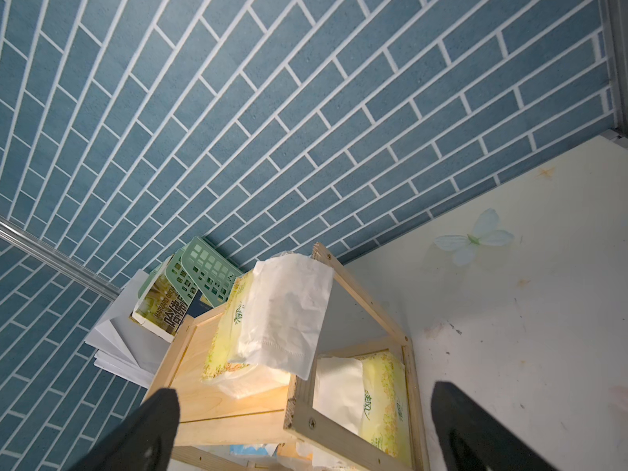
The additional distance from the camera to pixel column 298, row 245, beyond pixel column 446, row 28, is 10.4in.
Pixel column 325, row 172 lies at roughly 20.9in from the camera.
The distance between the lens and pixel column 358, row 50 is 16.1in.
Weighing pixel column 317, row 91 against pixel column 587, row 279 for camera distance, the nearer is pixel column 587, row 279.
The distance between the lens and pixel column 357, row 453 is 8.6in.
